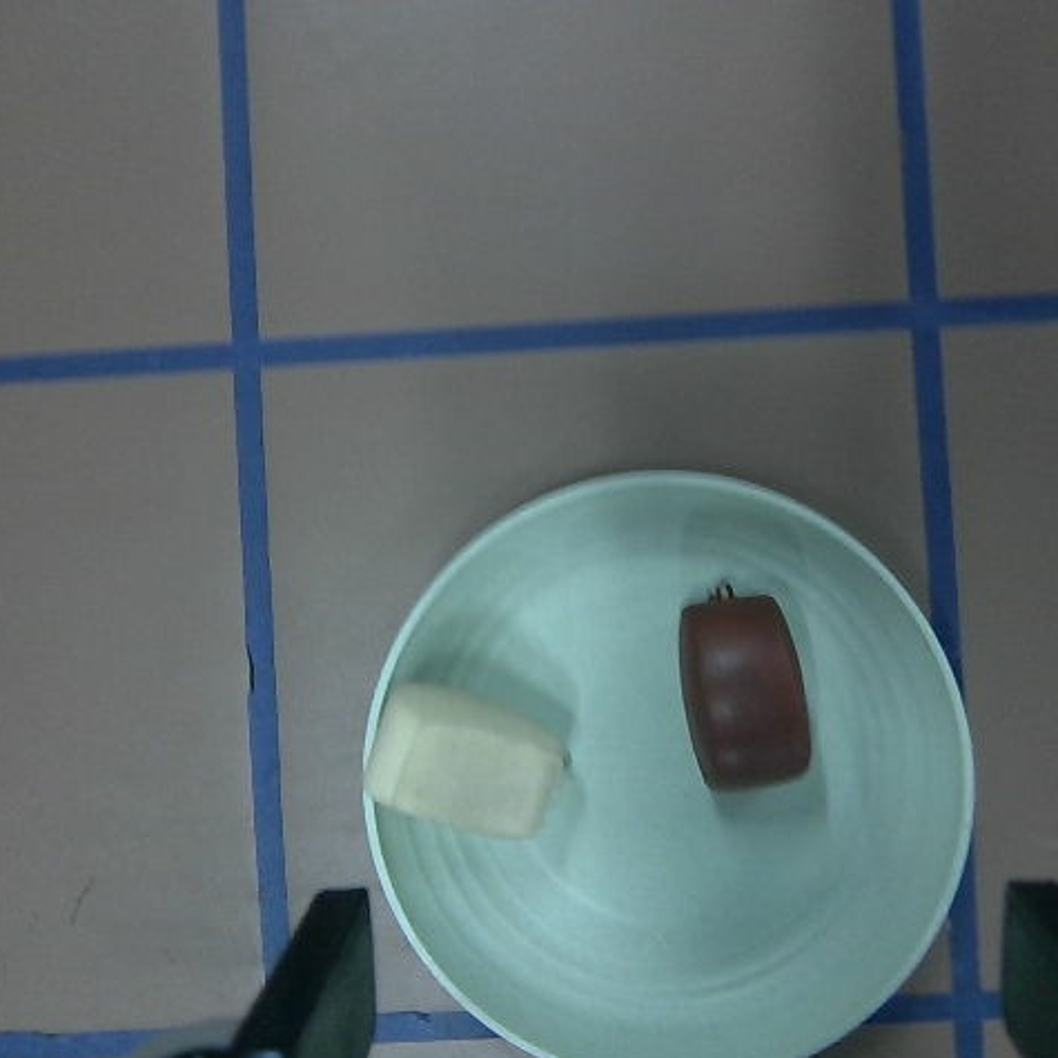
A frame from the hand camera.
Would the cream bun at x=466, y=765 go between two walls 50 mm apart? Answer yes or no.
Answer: Yes
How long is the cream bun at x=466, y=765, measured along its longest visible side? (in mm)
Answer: 59 mm
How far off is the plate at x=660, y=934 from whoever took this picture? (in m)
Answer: 0.362 m
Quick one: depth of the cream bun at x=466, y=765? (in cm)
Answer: 32.1 cm
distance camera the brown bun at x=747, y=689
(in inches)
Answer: 12.7 in
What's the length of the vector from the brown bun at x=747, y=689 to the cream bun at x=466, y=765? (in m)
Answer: 0.091 m
